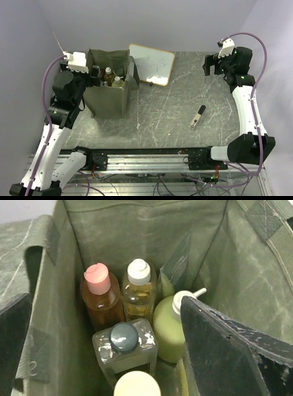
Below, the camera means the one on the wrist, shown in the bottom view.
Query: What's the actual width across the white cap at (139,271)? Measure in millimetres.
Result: 31 mm
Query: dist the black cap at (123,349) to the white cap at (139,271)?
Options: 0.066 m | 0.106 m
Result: 0.106 m
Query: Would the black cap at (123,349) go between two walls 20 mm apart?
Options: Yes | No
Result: No
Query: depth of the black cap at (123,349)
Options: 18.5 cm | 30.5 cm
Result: 30.5 cm
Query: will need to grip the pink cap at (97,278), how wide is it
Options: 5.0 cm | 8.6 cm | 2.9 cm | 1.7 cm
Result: 2.9 cm
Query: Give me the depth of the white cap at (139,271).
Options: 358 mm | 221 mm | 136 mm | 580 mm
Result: 358 mm
